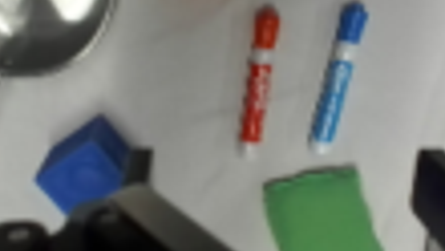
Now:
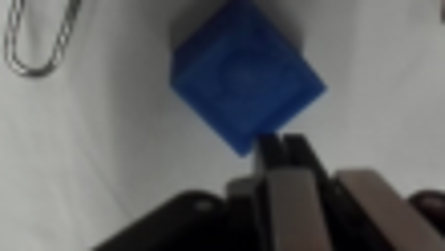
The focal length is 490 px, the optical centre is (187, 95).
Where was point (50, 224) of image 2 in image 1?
out of view
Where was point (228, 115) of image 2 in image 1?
[73, 202]
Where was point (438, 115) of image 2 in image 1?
[234, 210]
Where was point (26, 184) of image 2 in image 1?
out of view
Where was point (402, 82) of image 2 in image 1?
[209, 186]
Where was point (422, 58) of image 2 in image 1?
[223, 172]
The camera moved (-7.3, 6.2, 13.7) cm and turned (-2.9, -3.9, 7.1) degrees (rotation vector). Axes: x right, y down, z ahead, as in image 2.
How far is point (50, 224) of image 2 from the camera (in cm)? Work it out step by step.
Same point in image 1: out of view, so can't triangulate
Estimated depth ≈ 32.5 cm
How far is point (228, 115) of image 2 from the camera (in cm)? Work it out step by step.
Same point in image 1: (73, 202)
Lens distortion: small
With the camera's turn undone = (73, 202) rotated by (2.9, 3.9, -7.1) degrees = (121, 186)
Parallax in x = 121 − 228 = -107 px
Pixels from centre = 121 − 187 = -66 px
Depth = (focal length × move right − pixels from centre × move ahead) ÷ parallax = (490 × (-7.3) − (-66) × 13.7) ÷ (-107) = (-3577 − (-904.2)) ÷ (-107) = -2672.8 ÷ (-107) = 25.0 cm
